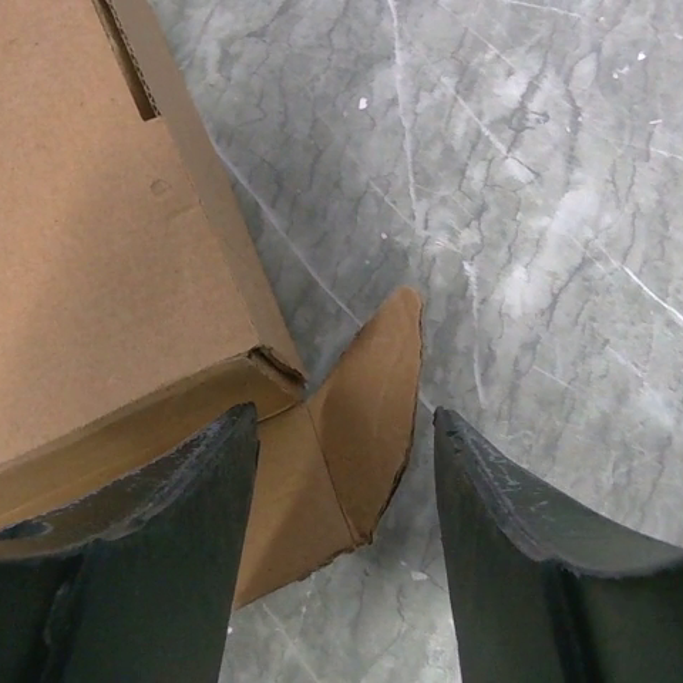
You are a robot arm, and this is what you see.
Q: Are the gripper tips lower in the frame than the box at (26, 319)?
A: Yes.
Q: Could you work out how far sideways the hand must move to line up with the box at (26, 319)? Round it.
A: 7 centimetres to the left.
